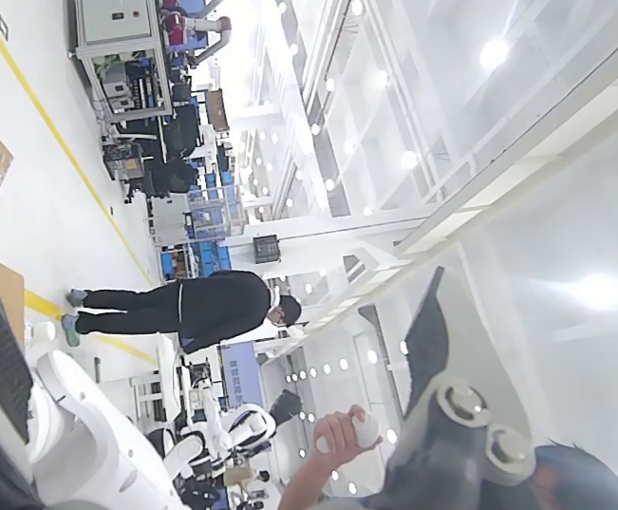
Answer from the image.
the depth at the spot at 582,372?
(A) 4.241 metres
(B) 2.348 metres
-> A
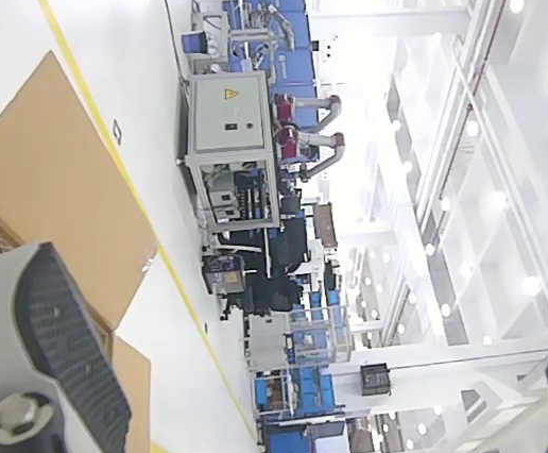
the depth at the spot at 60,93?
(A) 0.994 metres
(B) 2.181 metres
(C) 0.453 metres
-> C
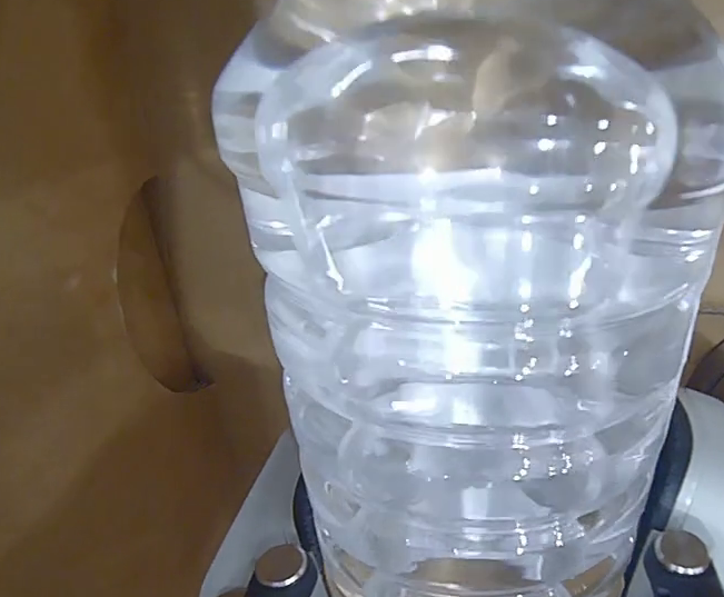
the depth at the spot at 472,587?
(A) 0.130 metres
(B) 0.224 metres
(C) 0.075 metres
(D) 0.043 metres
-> C
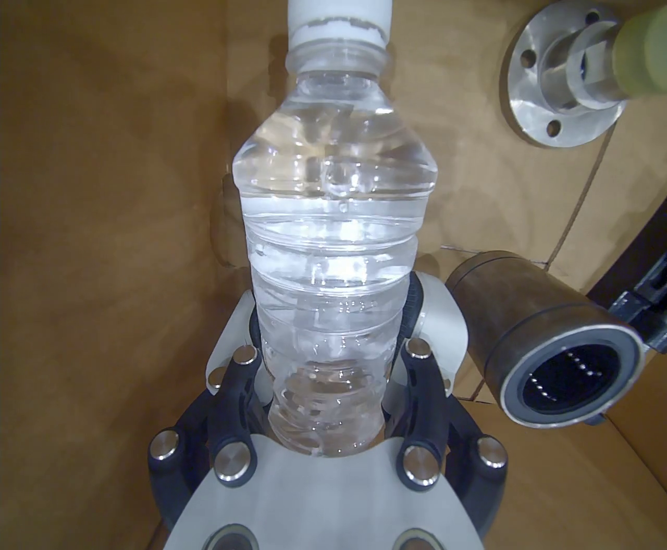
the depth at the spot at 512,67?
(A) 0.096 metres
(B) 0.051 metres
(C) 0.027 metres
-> A
